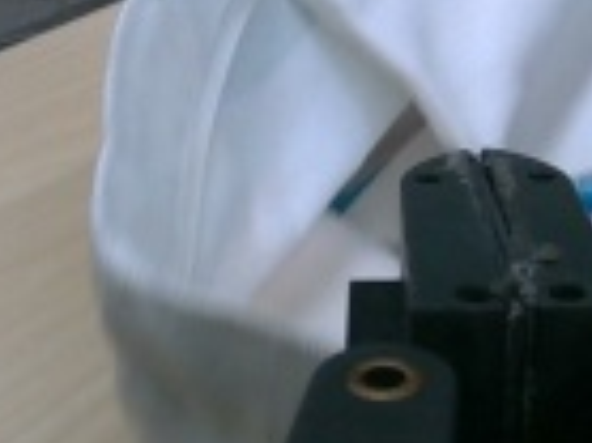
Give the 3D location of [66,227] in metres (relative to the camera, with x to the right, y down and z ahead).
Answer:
(-0.099, 0.002, 0.422)

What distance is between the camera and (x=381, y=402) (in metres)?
0.070

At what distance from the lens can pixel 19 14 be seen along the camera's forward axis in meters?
2.229

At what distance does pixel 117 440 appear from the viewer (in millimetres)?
341

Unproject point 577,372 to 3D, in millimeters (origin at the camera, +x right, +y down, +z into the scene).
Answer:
(25, 13, 79)

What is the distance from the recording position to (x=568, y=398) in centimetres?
8.0

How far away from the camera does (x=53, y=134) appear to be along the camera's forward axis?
0.471 metres

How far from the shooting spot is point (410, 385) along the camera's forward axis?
0.072m

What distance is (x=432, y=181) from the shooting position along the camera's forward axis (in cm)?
11.7

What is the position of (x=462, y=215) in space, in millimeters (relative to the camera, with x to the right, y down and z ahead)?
(18, -1, 99)

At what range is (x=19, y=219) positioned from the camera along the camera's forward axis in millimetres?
428

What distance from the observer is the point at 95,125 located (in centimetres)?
47.6
